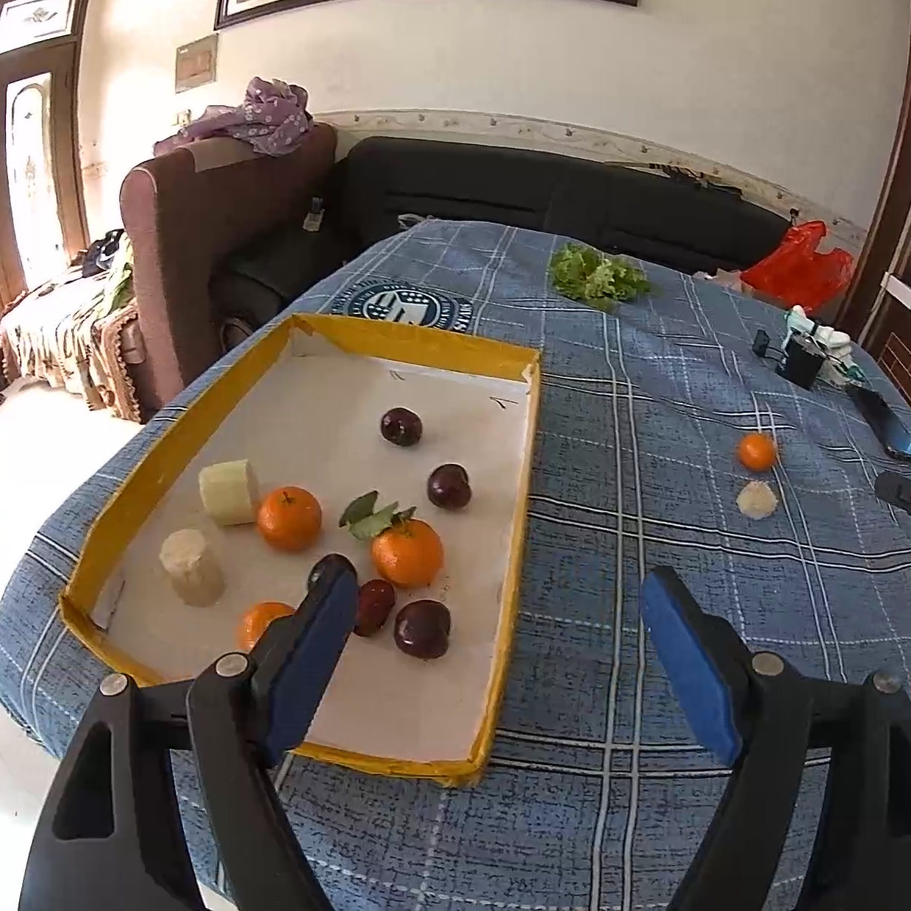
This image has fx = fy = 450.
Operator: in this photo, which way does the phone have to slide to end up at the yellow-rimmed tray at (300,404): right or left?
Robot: left
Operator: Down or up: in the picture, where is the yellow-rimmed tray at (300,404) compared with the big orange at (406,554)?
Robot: up
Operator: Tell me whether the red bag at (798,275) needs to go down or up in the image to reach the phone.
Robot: down
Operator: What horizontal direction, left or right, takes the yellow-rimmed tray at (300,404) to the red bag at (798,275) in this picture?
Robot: right
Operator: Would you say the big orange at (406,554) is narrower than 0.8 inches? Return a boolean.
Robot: False
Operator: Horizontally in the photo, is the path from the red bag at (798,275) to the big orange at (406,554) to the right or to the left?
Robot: left
